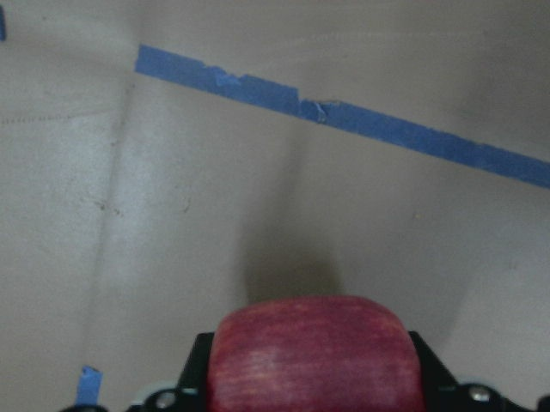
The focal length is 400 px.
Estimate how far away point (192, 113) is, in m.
0.151
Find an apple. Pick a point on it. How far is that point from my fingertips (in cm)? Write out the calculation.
Where the fingertips would meet: pixel (306, 349), depth ≈ 16.0 cm
Apple: pixel (310, 354), depth ≈ 12.8 cm
Ahead = object depth − fingertip depth = 12.8 − 16.0 = -3.2 cm
Right of the fingertips ≈ -0.1 cm
Down from the fingertips ≈ -1.0 cm
Distance = √(ahead² + right² + down²) = √((-3.2)² + (-0.1)² + (-1.0)²) = 3.4 cm
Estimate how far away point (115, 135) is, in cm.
15.3
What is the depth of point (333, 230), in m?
0.165
